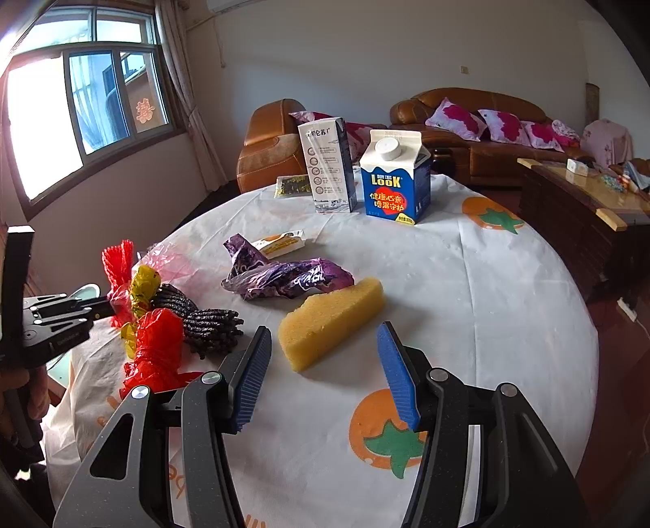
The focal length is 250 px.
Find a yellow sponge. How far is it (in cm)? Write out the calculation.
Position in the image: (326, 318)
Opposite edges: (313, 295), (345, 337)
Size in pixels = √((345 - 313)² + (337 - 295)²) = 53 px
True size ≈ 3.8 cm
Depth = focal length × true size / size in pixels = 250 × 3.8 / 53 = 17.9 cm
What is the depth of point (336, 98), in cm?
214.8
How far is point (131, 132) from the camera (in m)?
1.33
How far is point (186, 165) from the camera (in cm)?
204.5
